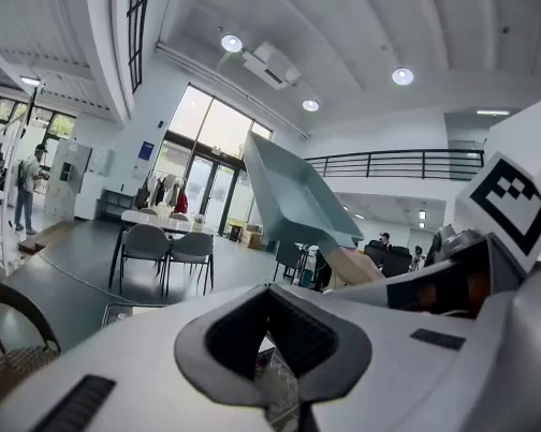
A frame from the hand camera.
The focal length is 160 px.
point (378,114) z-depth - 4.20 m
point (239,268) z-depth - 3.09 m
point (175,69) z-depth - 3.37 m
point (224,57) z-depth - 3.34 m
point (315,136) z-depth - 5.97 m
